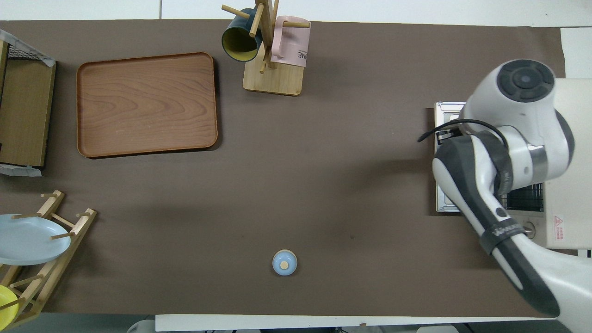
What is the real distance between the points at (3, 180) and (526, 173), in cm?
116.9
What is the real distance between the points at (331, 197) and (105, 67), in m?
0.717
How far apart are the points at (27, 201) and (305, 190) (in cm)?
74.2
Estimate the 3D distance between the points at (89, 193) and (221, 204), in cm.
35.0
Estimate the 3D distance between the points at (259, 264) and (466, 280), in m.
0.543
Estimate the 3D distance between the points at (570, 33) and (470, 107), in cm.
72.5
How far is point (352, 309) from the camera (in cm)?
81.7
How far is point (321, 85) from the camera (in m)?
0.876
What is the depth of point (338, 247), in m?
0.838
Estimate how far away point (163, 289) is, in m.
0.817
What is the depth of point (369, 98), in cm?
87.6
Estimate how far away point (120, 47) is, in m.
0.879
